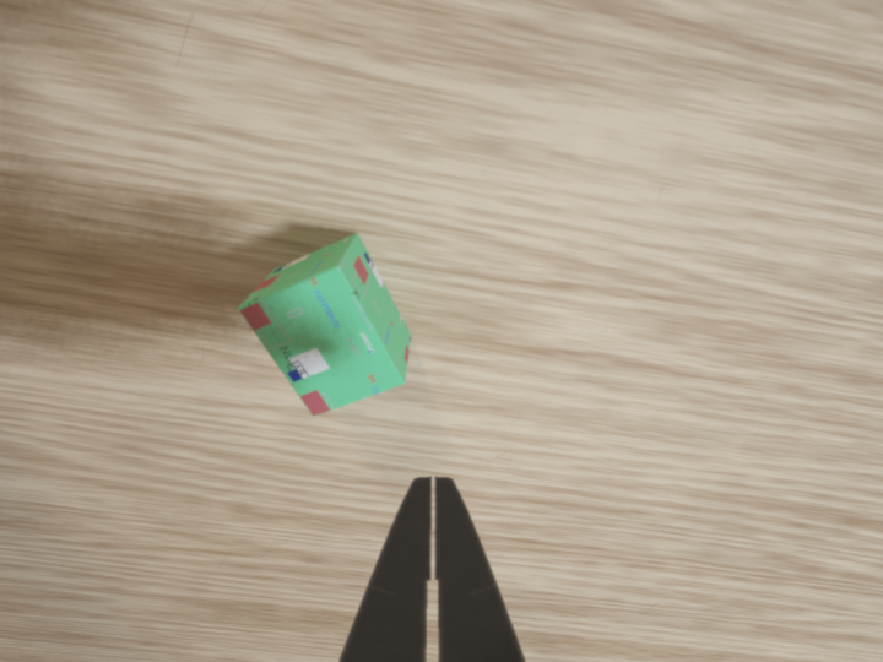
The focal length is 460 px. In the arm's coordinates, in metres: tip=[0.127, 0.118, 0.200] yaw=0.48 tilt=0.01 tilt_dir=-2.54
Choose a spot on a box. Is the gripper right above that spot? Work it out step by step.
Box: at (331, 326)
Where the gripper would land: (436, 314)
Offset right in the image ≈ -0.044 m
Offset up in the image ≈ 0.016 m (measured parallel to the ground, though from here the point appears below the landing spot)
Image right, in the arm's axes = (cos(yaw), sin(yaw)) = (cos(0.48), sin(0.48)) = (0.887, 0.462)
Image up, in the arm's axes = (-sin(yaw), cos(yaw)) = (-0.462, 0.887)
Move = offset right · image right + offset up · image up = -0.044 · (0.887, 0.462) + 0.016 · (-0.462, 0.887) = (-0.046, -0.006) m
Target = tip + move = (0.127, 0.118) + (-0.046, -0.006) = (0.081, 0.112) m
Distance to move = √((-0.046)² + (-0.006)²) = 0.046 m
Lined up (within 0.02 m)? 0.046 ≥ 0.02, so no
